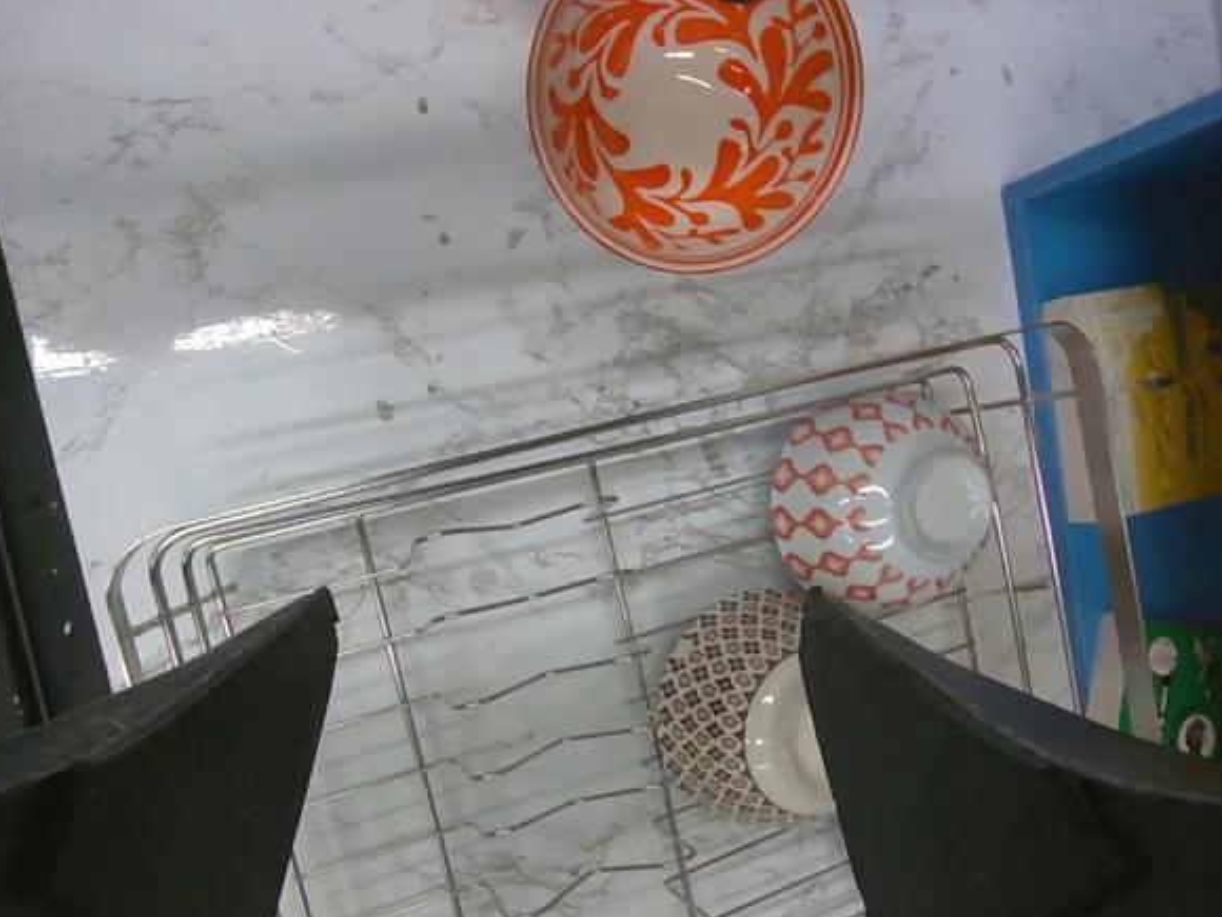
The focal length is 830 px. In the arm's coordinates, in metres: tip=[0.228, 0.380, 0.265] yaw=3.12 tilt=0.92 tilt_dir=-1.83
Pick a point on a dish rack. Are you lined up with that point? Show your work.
Dish rack: at (502, 854)
Where the gripper would land if lowered vertically: (414, 559)
Offset right in the picture ≈ 0.042 m
Offset up in the picture ≈ -0.146 m
Picture right, in the arm's axes = (cos(yaw), sin(yaw)) = (cos(3.12), sin(3.12)) = (-1.000, 0.022)
Picture up, in the arm's axes = (-sin(yaw), cos(yaw)) = (-0.022, -1.000)
Move = offset right × picture right + offset up × picture up = 0.042 × (-1.000, 0.022) + (-0.146) × (-0.022, -1.000) = (-0.039, 0.147) m
Target = tip + move = (0.228, 0.380) + (-0.039, 0.147) = (0.189, 0.527) m
Distance to move = √((-0.039)² + 0.147²) = 0.152 m
Lined up (within 0.02 m)? 0.152 ≥ 0.02, so no
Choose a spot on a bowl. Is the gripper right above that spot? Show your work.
Bowl: at (694, 121)
Where the gripper would land if lowered vertically: (414, 559)
Offset right in the picture ≈ 0.095 m
Offset up in the picture ≈ 0.171 m
Picture right, in the arm's axes = (cos(yaw), sin(yaw)) = (cos(3.12), sin(3.12)) = (-1.000, 0.022)
Picture up, in the arm's axes = (-sin(yaw), cos(yaw)) = (-0.022, -1.000)
Move = offset right × picture right + offset up × picture up = 0.095 × (-1.000, 0.022) + 0.171 × (-0.022, -1.000) = (-0.099, -0.169) m
Target = tip + move = (0.228, 0.380) + (-0.099, -0.169) = (0.129, 0.211) m
Distance to move = √((-0.099)² + (-0.169)²) = 0.196 m
Lined up (within 0.02 m)? 0.196 ≥ 0.02, so no
